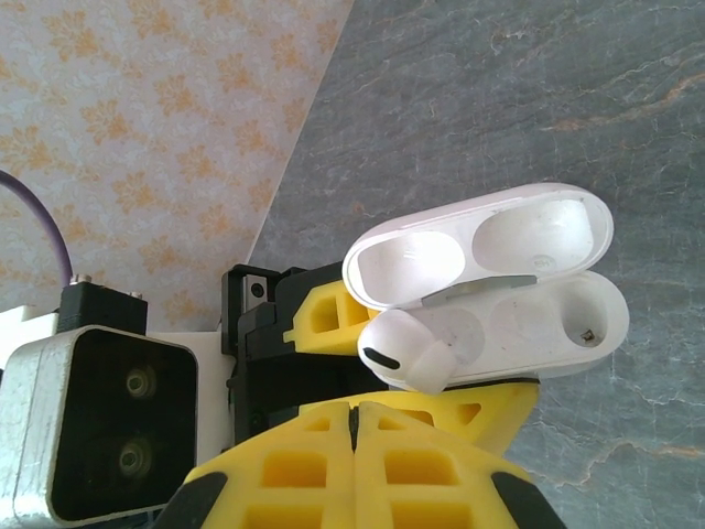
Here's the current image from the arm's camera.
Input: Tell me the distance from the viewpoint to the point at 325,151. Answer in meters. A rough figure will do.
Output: Approximately 0.58 meters.
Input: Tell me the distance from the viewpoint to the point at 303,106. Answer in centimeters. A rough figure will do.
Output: 72 centimeters from the camera.
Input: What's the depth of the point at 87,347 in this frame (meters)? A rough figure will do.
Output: 0.10 meters from the camera.
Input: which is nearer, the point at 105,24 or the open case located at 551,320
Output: That would be the open case located at 551,320.
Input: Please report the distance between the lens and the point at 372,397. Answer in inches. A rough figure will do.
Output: 5 inches, roughly.
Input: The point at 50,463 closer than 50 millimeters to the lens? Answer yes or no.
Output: no
